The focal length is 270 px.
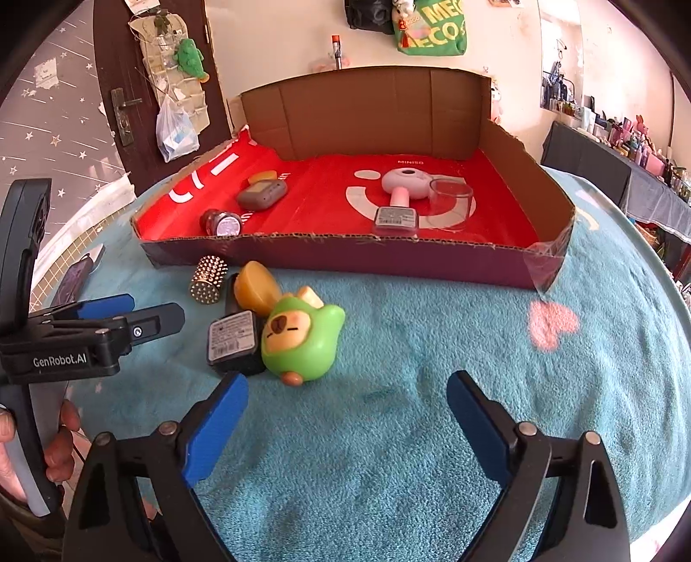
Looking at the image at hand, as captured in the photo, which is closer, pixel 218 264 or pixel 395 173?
pixel 218 264

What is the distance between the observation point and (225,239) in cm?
16.7

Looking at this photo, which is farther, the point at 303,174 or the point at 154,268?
the point at 303,174

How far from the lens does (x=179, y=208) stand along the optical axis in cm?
24.7

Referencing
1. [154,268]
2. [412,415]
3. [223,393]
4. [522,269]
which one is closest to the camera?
[223,393]

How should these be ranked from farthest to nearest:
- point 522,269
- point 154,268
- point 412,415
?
1. point 154,268
2. point 522,269
3. point 412,415

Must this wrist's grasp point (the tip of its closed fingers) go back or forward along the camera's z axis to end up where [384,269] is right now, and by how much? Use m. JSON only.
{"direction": "forward", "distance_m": 0.046}

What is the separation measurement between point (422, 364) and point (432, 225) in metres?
0.132

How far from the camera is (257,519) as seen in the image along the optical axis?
86 mm

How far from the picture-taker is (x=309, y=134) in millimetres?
337

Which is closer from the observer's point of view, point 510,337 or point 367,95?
point 510,337

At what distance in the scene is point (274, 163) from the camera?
0.359 meters

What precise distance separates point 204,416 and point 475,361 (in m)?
0.131

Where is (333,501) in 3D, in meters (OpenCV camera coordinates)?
(-0.006, 0.088, 0.092)

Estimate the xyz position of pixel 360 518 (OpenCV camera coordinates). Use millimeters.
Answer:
(6, 93, 85)

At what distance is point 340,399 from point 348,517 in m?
0.060

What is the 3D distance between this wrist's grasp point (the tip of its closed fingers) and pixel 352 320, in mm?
39

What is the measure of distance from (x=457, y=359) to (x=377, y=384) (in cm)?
4.6

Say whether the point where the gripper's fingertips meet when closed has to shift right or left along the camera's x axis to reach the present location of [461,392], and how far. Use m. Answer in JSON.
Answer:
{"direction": "right", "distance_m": 0.043}

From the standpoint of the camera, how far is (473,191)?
255 millimetres

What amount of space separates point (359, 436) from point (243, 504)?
67 millimetres

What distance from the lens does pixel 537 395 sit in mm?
110

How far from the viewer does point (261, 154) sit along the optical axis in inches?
13.62

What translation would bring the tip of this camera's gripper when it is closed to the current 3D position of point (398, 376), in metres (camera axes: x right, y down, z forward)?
(0.026, 0.003, 0.003)

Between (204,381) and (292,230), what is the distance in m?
0.146

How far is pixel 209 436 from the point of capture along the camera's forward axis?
0.232 ft

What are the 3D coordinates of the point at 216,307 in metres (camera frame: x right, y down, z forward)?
(-0.097, 0.005, 0.180)
